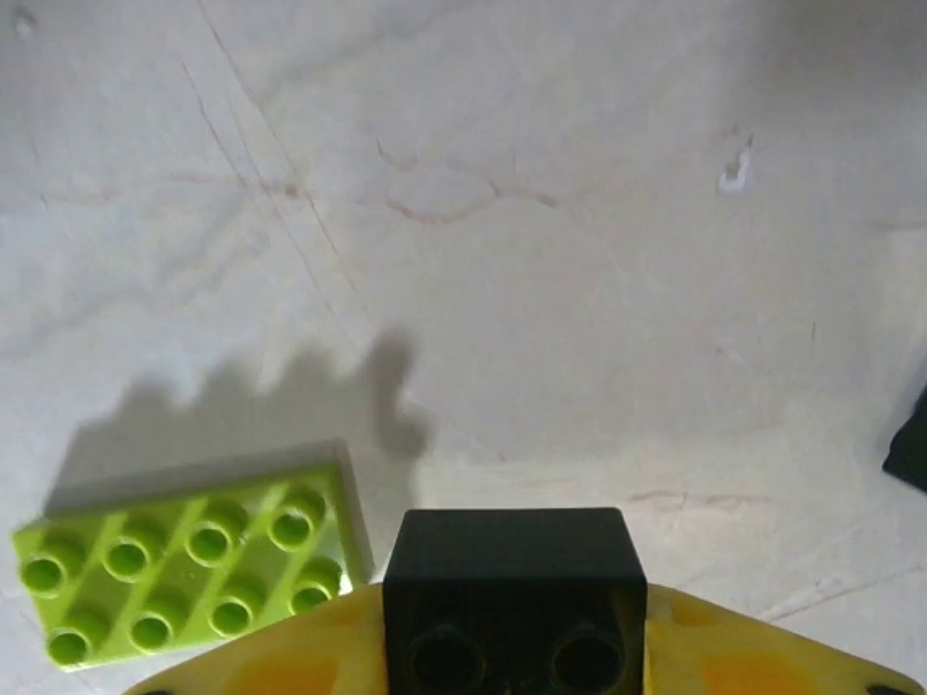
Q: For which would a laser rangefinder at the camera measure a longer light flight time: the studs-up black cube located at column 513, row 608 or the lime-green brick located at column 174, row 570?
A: the lime-green brick
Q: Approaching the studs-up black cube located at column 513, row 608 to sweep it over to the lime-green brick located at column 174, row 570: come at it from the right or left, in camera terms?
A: right
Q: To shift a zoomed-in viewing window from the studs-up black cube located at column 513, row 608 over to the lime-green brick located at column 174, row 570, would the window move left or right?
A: left
